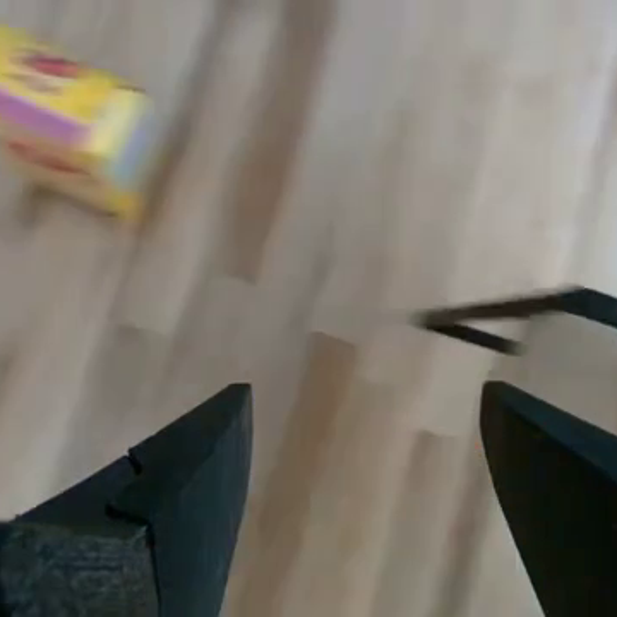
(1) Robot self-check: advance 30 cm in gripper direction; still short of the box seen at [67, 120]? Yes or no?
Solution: no
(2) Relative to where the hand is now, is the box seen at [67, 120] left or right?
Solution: left
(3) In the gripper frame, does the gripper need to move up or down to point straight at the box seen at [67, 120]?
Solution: up
